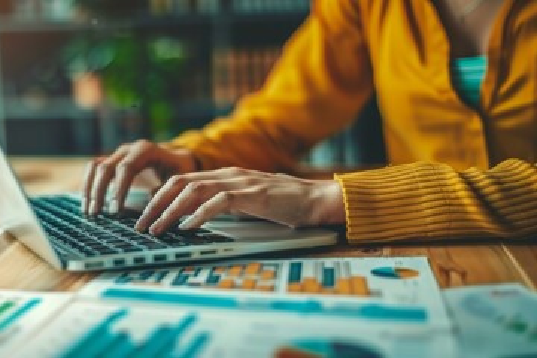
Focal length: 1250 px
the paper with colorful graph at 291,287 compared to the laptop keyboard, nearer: paper with colorful graph
